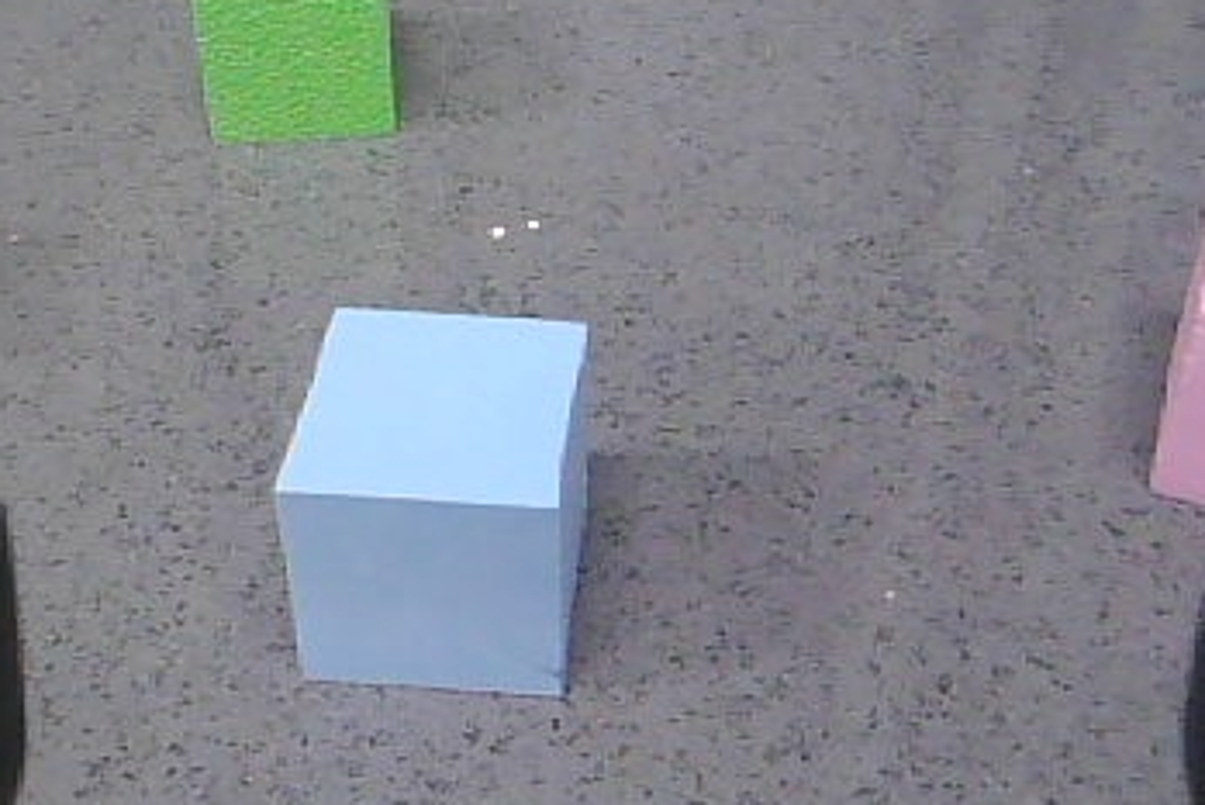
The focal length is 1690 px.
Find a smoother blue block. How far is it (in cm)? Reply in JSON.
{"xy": [433, 492], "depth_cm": 35.0}
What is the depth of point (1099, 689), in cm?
38.4
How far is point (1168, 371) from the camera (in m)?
0.465
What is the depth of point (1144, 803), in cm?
36.0
